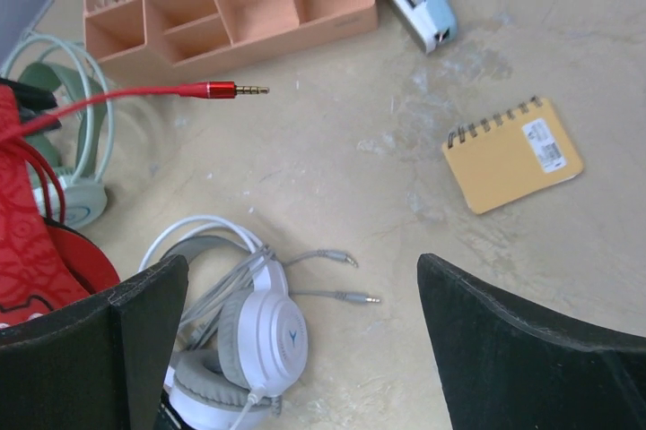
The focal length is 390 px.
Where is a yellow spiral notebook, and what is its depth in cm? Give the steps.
Position in the image: (511, 154)
Endpoints: (496, 115), (527, 194)
Apparent size = sqrt((527 - 496)^2 + (194 - 115)^2) = 85 px
True size ≈ 8.3 cm
Depth = focal length * true size / apparent size = 390 * 8.3 / 85 = 38.1 cm
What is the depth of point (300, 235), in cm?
43.7
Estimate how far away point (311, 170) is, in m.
0.441
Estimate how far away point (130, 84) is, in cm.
48.9
